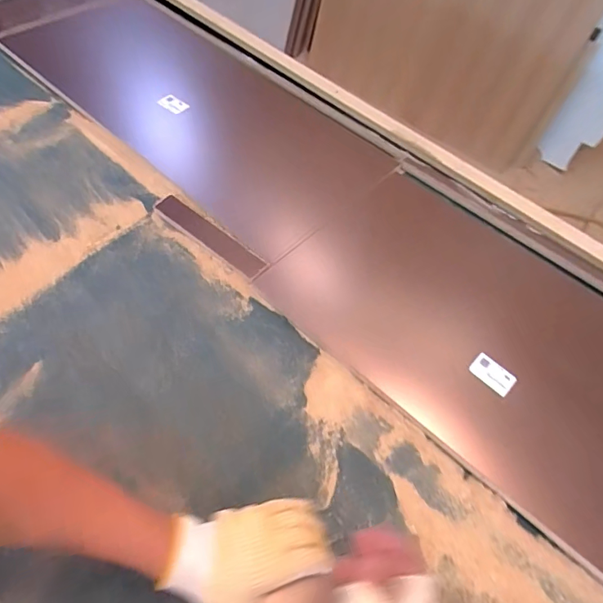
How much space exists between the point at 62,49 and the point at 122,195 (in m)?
0.581

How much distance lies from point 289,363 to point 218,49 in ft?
2.713

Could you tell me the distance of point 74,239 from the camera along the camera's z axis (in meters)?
0.733

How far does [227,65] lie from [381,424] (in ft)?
3.098

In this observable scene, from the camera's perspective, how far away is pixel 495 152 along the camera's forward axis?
6.747 feet

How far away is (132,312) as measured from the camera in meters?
0.664

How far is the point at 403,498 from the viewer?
555 millimetres

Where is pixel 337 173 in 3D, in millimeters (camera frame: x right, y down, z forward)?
(90, -318, 1071)

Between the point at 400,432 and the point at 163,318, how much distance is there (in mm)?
387

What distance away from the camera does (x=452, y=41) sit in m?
1.978

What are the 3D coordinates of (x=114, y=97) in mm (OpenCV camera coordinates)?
(-524, -573, 1215)

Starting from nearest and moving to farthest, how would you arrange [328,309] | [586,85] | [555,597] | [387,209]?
[555,597], [387,209], [328,309], [586,85]

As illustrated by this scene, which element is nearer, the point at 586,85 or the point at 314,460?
the point at 314,460

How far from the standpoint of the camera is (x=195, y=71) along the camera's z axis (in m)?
1.154

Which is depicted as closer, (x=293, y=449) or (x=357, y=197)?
(x=293, y=449)

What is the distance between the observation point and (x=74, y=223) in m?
0.745

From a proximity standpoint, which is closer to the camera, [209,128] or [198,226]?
[198,226]

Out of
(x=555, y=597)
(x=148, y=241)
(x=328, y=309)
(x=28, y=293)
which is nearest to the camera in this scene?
(x=555, y=597)

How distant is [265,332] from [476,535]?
38.6 centimetres

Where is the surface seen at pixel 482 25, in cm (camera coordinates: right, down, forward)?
(79.4, -121.0, 188.0)

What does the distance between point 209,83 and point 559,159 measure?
1.635m

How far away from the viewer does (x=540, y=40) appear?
177.8cm

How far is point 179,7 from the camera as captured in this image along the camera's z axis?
1.084m
